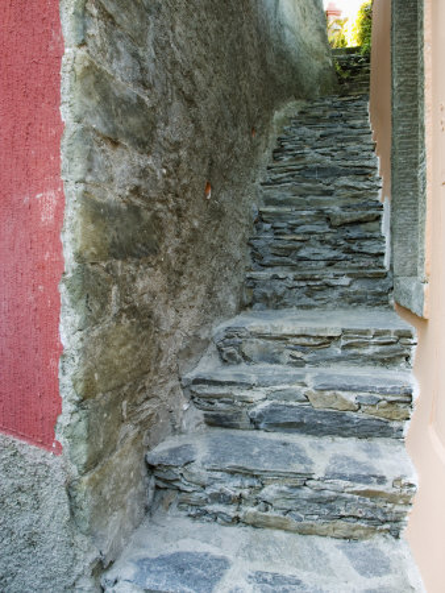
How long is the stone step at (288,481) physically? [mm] ~880 millimetres.
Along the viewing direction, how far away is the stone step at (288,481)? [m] ~2.015 metres.
